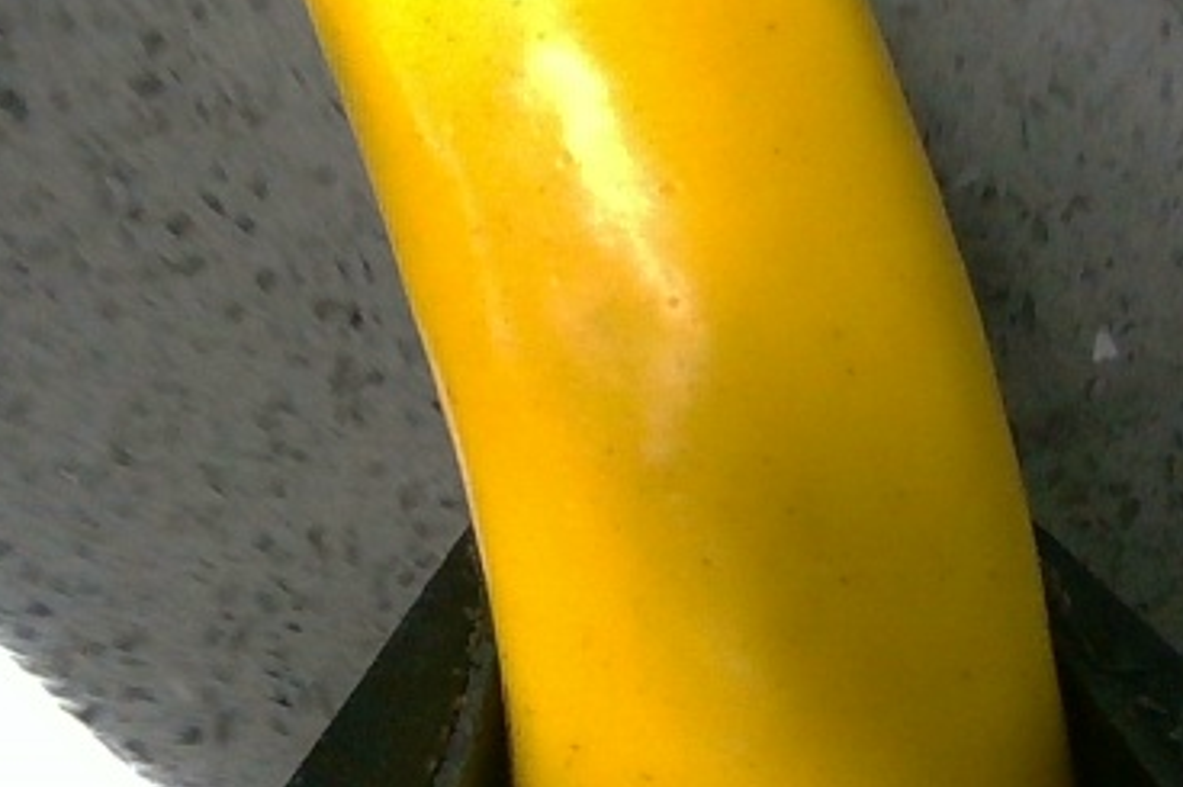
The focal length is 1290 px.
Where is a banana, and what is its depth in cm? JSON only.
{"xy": [692, 293], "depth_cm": 6.9}
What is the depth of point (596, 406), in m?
0.070
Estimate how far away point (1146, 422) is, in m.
0.138
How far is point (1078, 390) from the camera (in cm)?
13.8
